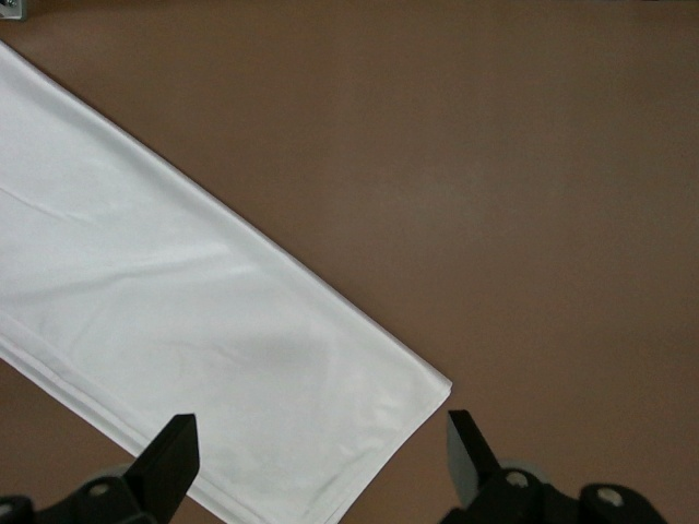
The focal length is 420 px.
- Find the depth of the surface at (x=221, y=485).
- approximately 51.8 centimetres
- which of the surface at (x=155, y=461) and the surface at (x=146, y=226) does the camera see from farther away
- the surface at (x=146, y=226)
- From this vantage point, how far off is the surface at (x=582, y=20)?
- approximately 48.8 centimetres
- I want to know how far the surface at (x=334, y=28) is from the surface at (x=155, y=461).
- approximately 50.0 centimetres
